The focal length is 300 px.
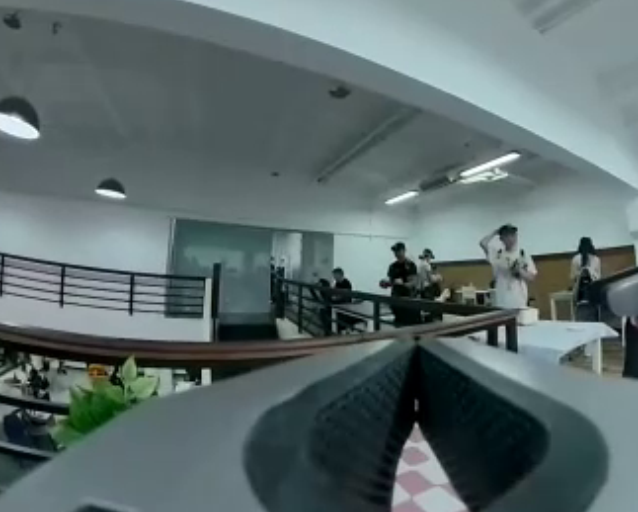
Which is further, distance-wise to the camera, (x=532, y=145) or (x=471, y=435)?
(x=532, y=145)

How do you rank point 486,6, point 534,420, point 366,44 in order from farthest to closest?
point 486,6 → point 366,44 → point 534,420

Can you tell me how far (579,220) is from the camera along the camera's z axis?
3569 millimetres

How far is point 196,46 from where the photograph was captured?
260.4cm

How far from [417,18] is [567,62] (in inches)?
84.50

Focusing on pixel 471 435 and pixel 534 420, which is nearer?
pixel 534 420

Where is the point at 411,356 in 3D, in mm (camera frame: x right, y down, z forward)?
(31, 36, 102)

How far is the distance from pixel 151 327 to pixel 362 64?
612.4 centimetres

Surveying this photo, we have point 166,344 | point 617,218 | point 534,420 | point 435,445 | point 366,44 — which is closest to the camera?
point 534,420

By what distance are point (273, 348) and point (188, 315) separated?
18.078ft

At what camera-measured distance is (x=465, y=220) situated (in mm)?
5108

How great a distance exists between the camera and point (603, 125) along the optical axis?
208.7cm

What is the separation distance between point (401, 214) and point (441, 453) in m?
5.789

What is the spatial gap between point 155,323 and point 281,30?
6.019m

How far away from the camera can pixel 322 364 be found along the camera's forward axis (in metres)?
0.092

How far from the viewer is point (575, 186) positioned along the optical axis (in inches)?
141.19

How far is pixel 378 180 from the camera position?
566.4cm

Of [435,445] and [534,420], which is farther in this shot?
[435,445]

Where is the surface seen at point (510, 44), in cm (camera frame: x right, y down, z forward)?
(139.7, -160.7, 156.9)

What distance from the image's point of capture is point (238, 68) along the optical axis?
2.902 metres

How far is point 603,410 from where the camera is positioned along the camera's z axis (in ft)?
0.150

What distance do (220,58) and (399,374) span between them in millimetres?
3559

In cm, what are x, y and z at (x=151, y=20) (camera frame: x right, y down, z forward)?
(-76.4, -89.5, 98.0)
